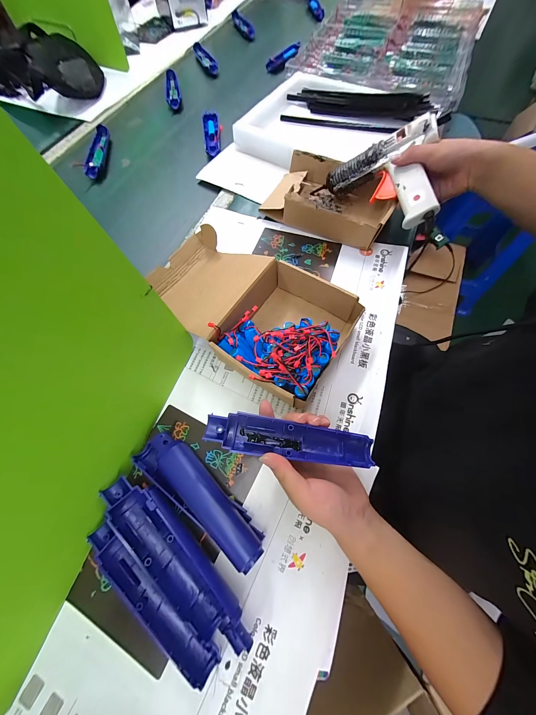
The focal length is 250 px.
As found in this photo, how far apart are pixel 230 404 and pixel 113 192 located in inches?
20.67

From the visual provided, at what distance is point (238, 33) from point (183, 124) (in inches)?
18.85

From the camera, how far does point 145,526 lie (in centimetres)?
27.3

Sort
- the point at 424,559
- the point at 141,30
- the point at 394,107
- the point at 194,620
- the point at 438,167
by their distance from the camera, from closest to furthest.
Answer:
the point at 194,620 → the point at 424,559 → the point at 438,167 → the point at 394,107 → the point at 141,30

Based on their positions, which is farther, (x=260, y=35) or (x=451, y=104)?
(x=260, y=35)

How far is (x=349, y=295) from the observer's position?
1.096ft

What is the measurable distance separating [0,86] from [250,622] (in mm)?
1194

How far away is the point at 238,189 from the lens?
506mm

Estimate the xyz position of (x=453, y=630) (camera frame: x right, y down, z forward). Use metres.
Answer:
(0.159, 0.234, 0.216)

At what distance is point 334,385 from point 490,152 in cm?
36.6

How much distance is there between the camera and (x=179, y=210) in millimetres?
515

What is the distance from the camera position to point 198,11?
766mm

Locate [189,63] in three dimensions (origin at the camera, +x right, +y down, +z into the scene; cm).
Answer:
(-22.2, -82.8, 71.0)

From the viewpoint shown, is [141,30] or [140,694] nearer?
[140,694]

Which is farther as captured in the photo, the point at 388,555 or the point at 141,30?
the point at 141,30

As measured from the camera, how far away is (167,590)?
9.22 inches

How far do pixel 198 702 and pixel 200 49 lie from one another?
129.4 cm

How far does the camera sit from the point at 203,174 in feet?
1.70

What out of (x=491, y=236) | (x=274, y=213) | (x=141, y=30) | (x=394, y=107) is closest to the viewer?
(x=274, y=213)

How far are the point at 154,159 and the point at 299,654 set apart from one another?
2.724 ft

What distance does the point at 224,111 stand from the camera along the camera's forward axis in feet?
2.22

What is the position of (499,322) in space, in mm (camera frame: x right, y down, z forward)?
(1051, -157, 1144)

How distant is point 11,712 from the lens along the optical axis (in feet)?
0.74
